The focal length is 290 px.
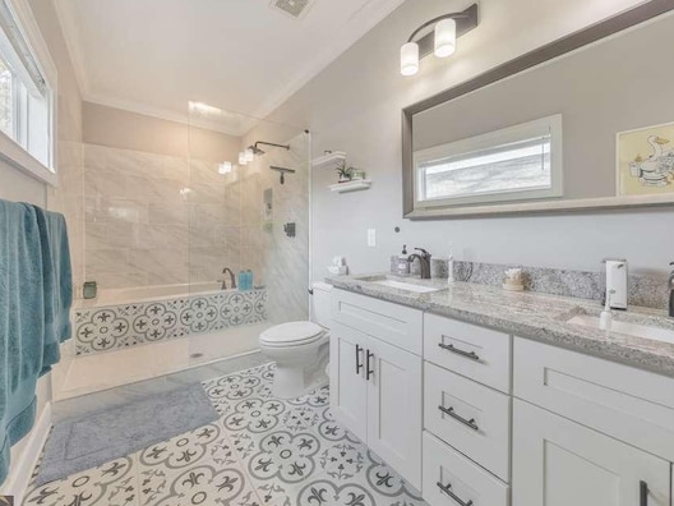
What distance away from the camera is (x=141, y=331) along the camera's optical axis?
2776mm

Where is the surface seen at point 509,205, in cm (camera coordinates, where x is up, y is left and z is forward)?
(22, -80, 135)

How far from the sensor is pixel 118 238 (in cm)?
325

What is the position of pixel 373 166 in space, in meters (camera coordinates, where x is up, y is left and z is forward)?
(0.61, -0.26, 2.05)

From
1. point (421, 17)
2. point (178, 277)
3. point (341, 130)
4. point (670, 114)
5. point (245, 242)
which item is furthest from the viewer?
point (178, 277)

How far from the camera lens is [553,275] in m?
1.24

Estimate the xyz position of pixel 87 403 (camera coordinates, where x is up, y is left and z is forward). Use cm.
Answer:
(-100, 167, 201)

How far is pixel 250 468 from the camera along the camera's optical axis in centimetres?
148

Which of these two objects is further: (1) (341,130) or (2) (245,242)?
(2) (245,242)

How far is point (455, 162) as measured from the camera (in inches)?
63.0

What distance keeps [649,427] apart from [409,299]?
2.32 ft

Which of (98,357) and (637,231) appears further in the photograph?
(98,357)

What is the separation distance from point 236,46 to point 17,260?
2.18 meters

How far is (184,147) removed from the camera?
144 inches

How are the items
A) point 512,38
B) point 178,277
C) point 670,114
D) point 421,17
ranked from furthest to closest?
1. point 178,277
2. point 421,17
3. point 512,38
4. point 670,114

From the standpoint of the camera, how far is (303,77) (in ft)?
8.88

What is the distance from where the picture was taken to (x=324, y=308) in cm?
229

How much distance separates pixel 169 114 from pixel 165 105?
0.16 m

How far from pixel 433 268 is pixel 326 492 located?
1.21 metres

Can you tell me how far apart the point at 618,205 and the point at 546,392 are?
75 cm

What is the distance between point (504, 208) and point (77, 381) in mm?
2996

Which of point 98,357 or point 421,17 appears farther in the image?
point 98,357

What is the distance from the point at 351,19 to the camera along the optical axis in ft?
6.74
